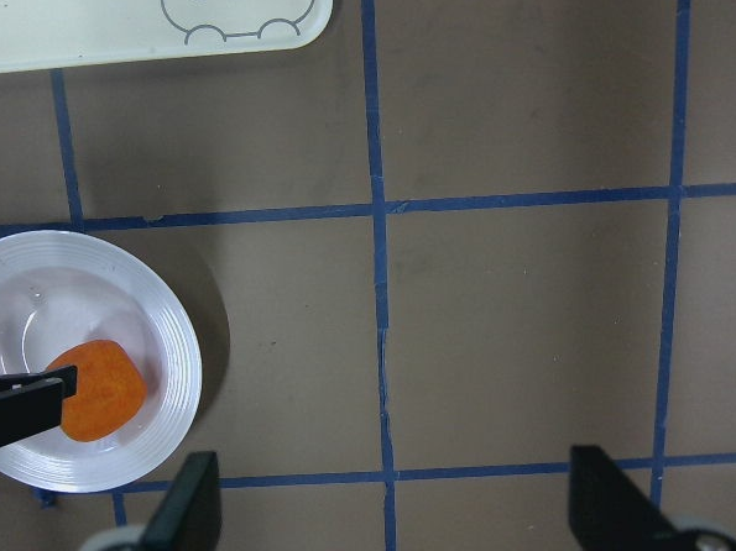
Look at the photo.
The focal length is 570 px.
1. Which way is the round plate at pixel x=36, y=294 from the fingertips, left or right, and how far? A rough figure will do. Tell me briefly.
From here, 266 mm to the left.
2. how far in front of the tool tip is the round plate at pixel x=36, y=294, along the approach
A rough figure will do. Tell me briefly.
The round plate at pixel x=36, y=294 is 305 mm ahead.
